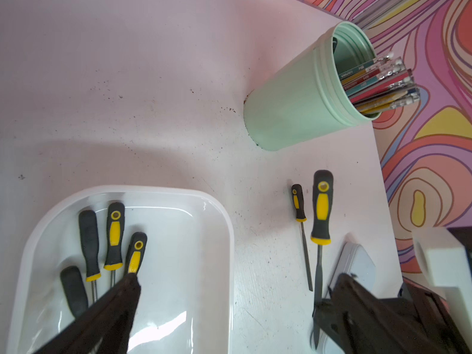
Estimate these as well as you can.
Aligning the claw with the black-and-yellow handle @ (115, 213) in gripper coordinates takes 0.124 metres to the left and 0.042 metres down.
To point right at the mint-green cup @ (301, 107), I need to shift 0.077 metres to the right and 0.044 metres up.
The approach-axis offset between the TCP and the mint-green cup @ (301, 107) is 0.179 metres.
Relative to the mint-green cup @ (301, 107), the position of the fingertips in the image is lower.
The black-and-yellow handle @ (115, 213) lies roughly 0.167 metres from the fingertips.
